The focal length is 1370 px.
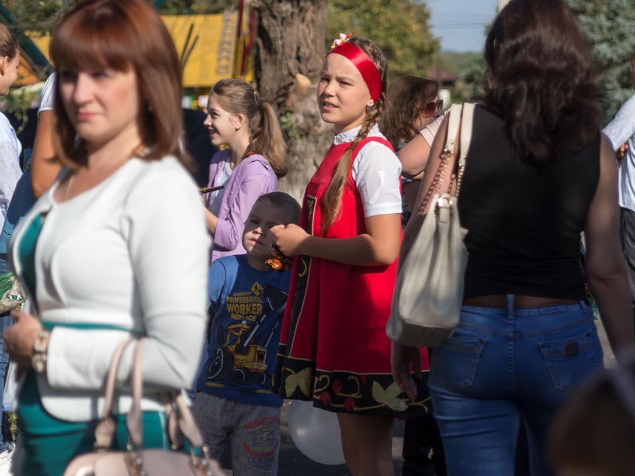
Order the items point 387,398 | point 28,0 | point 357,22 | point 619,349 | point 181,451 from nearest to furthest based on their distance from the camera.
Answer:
point 181,451 < point 619,349 < point 387,398 < point 28,0 < point 357,22

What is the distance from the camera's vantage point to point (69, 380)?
2681mm

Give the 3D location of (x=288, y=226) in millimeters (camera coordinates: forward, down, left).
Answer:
(4773, -39, 102)

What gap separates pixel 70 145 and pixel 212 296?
259 cm

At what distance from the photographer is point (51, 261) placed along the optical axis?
2.72 m

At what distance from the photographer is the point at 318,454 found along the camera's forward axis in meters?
5.49

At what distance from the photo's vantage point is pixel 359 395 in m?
4.71

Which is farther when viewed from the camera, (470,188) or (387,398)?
(387,398)

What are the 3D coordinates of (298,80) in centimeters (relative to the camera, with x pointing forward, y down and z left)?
(1482, -170, 20)

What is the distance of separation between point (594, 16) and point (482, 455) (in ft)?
164

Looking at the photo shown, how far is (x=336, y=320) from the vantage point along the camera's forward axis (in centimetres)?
477

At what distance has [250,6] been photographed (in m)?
16.3

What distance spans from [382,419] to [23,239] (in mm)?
2195

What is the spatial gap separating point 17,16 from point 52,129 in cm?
1327

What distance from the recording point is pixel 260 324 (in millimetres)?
5323

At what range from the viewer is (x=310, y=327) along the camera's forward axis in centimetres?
487

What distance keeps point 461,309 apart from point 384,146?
96 centimetres

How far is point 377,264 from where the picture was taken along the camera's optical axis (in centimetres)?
463

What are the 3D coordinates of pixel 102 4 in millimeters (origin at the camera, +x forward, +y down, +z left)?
(2822, -483, 445)

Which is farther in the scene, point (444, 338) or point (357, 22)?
point (357, 22)

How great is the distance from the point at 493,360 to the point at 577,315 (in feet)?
0.91

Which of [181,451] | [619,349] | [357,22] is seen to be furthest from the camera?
[357,22]

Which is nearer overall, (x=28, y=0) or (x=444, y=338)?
(x=444, y=338)
